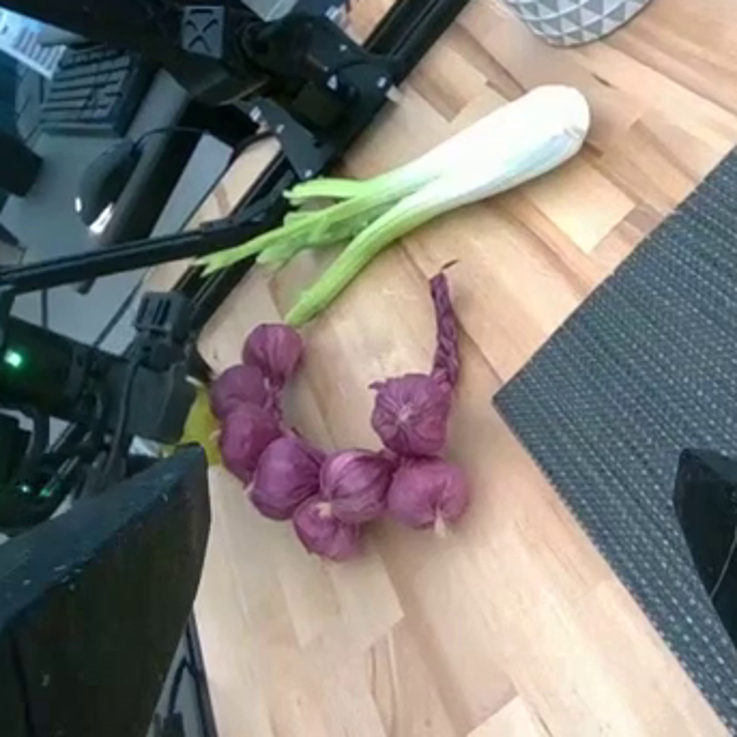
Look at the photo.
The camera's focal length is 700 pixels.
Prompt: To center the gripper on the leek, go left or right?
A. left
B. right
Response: B.

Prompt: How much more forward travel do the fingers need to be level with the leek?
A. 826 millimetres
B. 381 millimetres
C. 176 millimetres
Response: B.

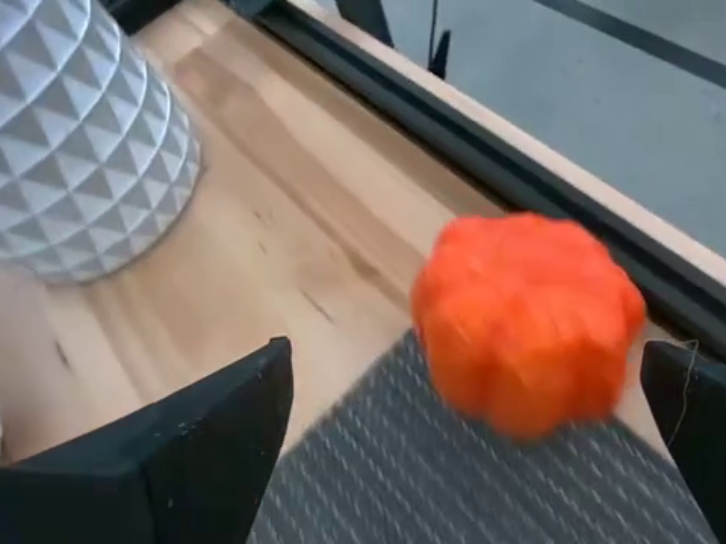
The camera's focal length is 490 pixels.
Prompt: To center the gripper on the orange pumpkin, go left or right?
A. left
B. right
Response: B.

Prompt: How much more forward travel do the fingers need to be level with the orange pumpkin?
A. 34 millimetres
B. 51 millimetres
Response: A.

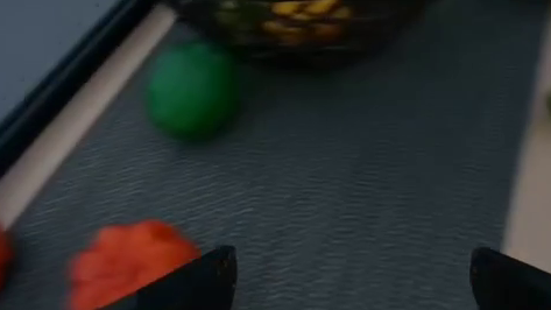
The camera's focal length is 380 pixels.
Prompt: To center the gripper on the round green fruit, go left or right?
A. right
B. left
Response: B.

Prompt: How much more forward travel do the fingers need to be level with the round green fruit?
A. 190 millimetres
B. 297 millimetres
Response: A.

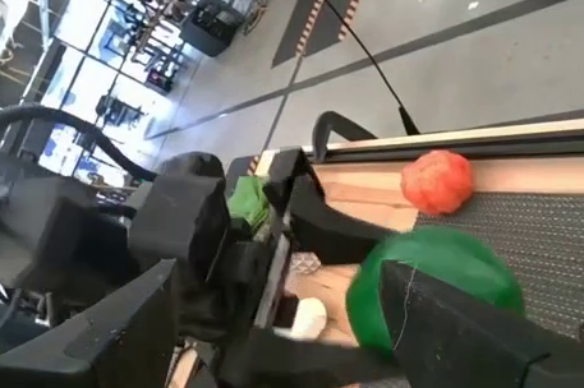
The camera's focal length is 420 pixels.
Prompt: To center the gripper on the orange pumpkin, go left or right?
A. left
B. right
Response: B.

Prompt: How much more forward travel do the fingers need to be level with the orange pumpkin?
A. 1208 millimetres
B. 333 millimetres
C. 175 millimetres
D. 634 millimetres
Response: B.

